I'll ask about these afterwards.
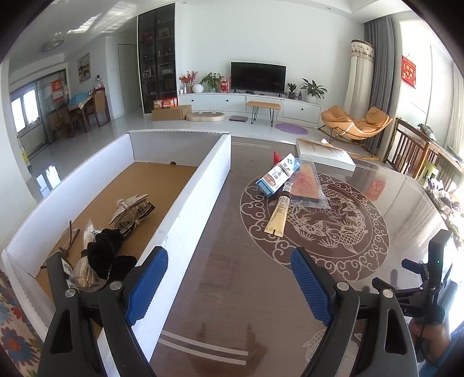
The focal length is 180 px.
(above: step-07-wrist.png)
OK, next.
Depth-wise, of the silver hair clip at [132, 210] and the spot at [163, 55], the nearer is the silver hair clip at [132, 210].
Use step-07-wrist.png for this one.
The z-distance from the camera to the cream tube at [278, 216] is 12.8 inches.
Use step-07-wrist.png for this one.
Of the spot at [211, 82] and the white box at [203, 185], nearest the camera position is the white box at [203, 185].
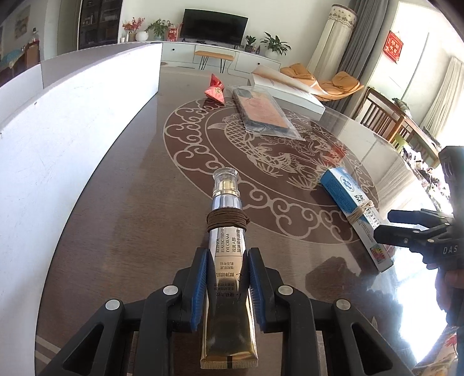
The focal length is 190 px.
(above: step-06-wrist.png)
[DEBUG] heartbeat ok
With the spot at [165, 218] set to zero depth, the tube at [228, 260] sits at -1.9 inches.
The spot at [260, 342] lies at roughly 3.9 inches from the camera.
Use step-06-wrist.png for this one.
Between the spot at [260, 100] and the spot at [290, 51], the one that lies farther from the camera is the spot at [290, 51].
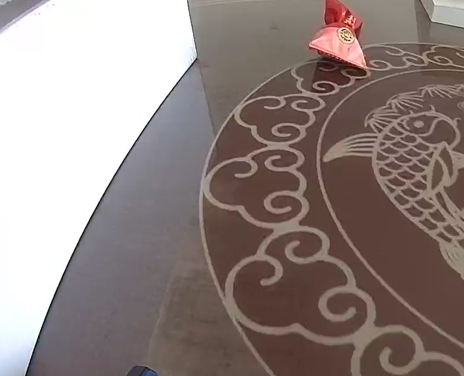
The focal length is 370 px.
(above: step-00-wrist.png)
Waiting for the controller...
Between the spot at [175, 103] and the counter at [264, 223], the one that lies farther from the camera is the spot at [175, 103].
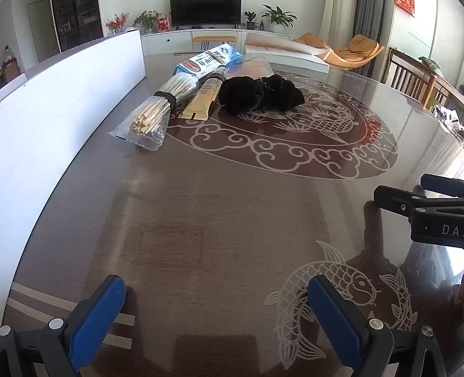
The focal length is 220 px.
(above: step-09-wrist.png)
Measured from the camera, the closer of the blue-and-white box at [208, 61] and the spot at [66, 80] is the spot at [66, 80].
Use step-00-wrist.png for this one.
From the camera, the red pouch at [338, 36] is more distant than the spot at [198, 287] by 3.7 inches.
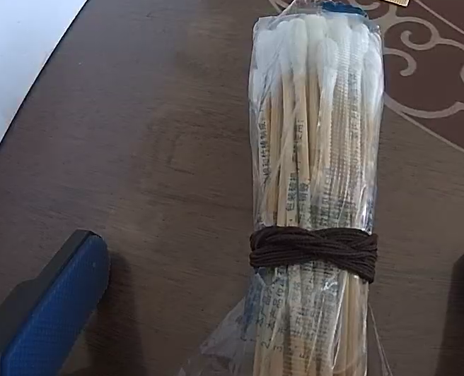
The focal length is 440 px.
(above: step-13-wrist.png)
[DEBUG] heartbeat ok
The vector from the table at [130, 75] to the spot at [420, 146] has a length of 4.2 inches.
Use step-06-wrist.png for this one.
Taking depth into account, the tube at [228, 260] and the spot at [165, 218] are 2.9 inches apart.
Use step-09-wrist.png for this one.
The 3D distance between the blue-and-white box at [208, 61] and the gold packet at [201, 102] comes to 4.8 inches.
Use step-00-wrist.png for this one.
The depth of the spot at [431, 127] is 7.1 inches.
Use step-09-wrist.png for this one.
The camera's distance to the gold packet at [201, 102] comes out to 9.7 inches.
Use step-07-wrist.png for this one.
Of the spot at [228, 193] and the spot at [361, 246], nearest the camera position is the spot at [361, 246].
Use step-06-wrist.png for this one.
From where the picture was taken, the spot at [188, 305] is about 2.6 inches away.
